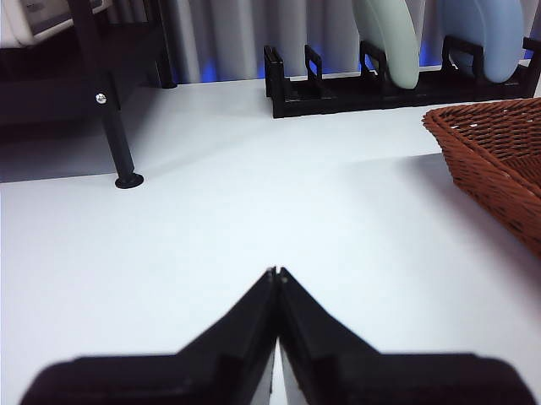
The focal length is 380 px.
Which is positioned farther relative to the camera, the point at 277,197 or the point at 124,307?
the point at 277,197

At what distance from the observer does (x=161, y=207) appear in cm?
36.1

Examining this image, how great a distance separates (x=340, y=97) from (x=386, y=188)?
22.7cm

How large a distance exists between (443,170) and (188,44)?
0.506 m

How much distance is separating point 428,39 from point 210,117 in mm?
480

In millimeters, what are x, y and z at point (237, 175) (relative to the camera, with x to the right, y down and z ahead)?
(-43, -30, 411)

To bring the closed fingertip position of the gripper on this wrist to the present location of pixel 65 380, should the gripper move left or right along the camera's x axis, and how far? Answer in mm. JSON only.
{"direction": "left", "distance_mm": 29}

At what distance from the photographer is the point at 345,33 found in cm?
72.7

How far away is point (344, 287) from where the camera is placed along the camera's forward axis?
26.9 cm

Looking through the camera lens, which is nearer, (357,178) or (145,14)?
(357,178)

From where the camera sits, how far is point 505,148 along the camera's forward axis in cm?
39.0

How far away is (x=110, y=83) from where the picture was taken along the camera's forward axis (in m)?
0.351

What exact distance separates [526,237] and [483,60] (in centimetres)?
37.0

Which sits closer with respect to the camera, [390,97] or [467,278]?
[467,278]

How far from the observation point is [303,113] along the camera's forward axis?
21.89 inches

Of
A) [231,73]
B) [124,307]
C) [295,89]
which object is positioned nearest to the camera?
[124,307]

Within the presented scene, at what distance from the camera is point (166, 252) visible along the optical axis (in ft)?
1.002

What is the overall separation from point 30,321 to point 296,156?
298 mm

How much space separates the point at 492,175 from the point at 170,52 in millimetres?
603

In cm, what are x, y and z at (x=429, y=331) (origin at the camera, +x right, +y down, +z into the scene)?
(9.4, 7.9, 23.7)

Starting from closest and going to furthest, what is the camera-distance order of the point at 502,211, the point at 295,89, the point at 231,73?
the point at 502,211 → the point at 295,89 → the point at 231,73

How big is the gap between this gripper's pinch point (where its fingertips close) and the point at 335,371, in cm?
7.7

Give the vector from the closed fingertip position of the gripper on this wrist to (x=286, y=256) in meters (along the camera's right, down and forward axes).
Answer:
(0.008, 0.015, 0.165)

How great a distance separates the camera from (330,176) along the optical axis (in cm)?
40.1

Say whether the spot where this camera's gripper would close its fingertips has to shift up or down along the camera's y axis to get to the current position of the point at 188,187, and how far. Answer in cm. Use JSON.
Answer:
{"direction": "up", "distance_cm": 4.3}

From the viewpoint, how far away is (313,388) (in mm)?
72

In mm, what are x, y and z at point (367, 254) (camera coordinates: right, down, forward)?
(70, 40, 297)
